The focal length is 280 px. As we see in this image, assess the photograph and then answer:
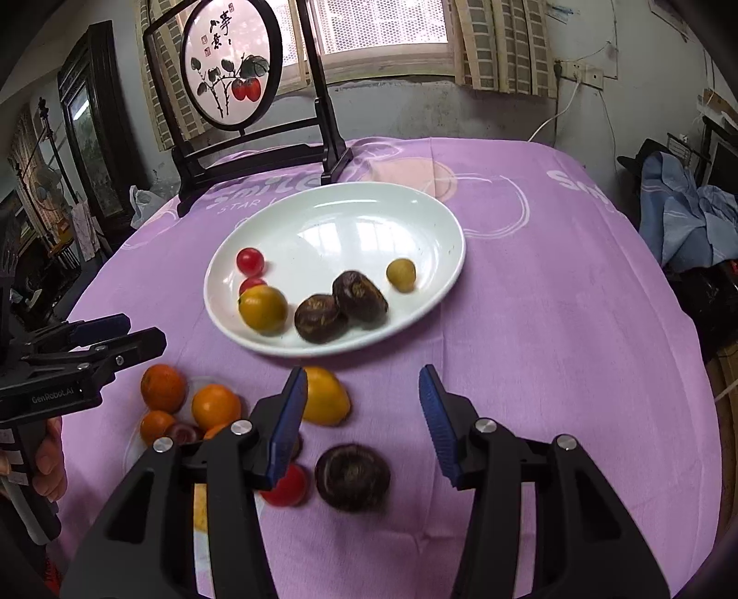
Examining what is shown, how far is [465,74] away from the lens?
2.052 feet

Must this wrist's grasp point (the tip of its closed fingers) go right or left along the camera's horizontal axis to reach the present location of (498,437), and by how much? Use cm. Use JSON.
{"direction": "right", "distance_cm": 3.6}

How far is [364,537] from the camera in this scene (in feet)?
0.40

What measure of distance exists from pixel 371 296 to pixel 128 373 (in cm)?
27.9

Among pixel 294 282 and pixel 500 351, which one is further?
pixel 294 282

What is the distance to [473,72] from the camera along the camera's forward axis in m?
0.56

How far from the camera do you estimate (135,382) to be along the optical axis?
215mm

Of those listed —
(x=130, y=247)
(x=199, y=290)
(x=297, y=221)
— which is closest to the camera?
(x=199, y=290)

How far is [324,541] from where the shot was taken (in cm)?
12.1

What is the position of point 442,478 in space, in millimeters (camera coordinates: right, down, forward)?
(45, 104, 139)

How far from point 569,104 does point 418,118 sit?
0.60 meters

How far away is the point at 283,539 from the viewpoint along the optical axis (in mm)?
122

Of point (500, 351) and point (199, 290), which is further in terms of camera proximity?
point (199, 290)

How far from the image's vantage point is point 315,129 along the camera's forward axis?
3.181ft

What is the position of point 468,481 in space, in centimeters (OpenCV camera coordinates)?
(2.7, 4.8, 6.1)

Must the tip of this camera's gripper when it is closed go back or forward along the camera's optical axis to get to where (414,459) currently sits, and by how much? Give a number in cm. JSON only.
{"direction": "forward", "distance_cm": 2.1}

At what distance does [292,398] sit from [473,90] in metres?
1.08

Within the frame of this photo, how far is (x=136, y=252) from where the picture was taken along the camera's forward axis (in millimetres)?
397

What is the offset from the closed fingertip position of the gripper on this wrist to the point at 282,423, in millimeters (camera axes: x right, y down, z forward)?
(-27, 2, -49)

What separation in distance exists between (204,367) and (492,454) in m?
0.24

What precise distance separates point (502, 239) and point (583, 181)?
26.1cm

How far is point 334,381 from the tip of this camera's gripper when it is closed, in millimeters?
47

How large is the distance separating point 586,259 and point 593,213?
4.39 inches

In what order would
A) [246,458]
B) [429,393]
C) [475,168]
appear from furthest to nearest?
[475,168] → [429,393] → [246,458]

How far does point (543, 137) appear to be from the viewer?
75.7 centimetres

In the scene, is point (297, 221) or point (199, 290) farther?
point (297, 221)

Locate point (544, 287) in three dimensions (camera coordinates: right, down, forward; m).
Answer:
(0.157, -0.012, 0.214)
